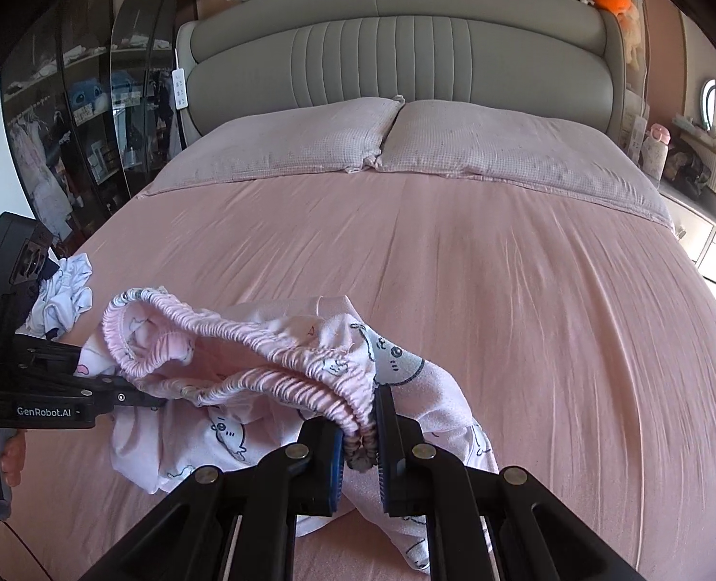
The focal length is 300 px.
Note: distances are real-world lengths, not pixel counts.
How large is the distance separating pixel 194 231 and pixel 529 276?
51.0cm

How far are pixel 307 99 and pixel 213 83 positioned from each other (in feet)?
1.293

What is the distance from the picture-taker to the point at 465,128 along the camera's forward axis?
1.769ft

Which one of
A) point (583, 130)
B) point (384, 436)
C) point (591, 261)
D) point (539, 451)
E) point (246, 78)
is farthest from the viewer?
point (246, 78)

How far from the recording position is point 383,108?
0.689m

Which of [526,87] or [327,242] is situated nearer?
[327,242]

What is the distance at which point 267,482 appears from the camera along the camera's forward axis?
6.0cm

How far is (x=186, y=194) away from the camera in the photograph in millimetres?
609

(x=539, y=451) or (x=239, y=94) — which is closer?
(x=539, y=451)

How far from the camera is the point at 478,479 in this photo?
0.210ft

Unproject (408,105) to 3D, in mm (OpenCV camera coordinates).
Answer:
(137, -529, 710)

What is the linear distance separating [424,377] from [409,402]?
13 millimetres

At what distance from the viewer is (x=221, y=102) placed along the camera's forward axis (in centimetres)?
83.4

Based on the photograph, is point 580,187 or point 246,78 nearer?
point 580,187

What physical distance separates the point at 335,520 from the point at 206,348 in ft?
0.436

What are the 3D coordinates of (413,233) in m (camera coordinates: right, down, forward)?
(0.070, -0.072, 0.364)

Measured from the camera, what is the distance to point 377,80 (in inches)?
27.80

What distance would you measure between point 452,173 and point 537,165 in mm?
172

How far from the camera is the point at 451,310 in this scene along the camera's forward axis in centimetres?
26.6

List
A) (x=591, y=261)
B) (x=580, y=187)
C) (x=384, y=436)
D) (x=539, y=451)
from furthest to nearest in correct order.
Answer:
(x=580, y=187) → (x=591, y=261) → (x=539, y=451) → (x=384, y=436)

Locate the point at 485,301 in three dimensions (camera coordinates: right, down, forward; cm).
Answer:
(12.3, 0.9, 26.8)

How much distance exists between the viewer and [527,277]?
285 millimetres

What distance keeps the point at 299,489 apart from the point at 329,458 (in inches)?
0.53
